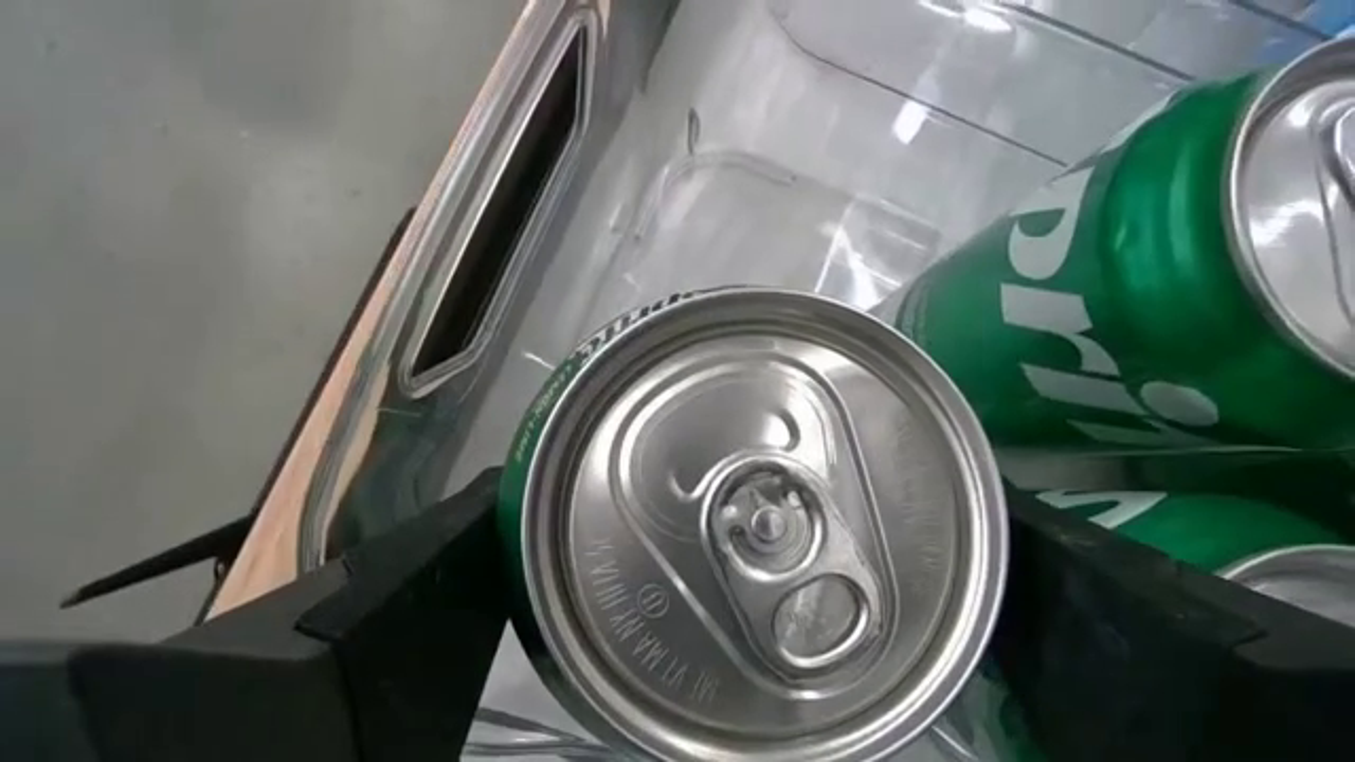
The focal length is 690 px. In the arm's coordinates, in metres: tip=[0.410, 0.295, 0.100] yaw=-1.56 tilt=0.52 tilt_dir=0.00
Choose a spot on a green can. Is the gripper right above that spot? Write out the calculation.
Green can: pixel (756, 525)
Going straight down, the gripper lands at: (745, 506)
Gap right in the image ≈ -0.001 m
Gap up in the image ≈ -0.002 m
Image right, in the arm's axes = (cos(yaw), sin(yaw)) = (cos(-1.56), sin(-1.56)) = (0.011, -1.000)
Image up, in the arm's axes = (-sin(yaw), cos(yaw)) = (1.000, 0.011)
Move = gap right × image right + gap up × image up = -0.001 × (0.011, -1.000) + (-0.002) × (1.000, 0.011) = (-0.002, 0.001) m
Target = tip + move = (0.410, 0.295) + (-0.002, 0.001) = (0.408, 0.296) m
Length of the move = √((-0.002)² + 0.001²) = 0.002 m
Lined up (within 0.02 m)? 0.002 < 0.02, so yes
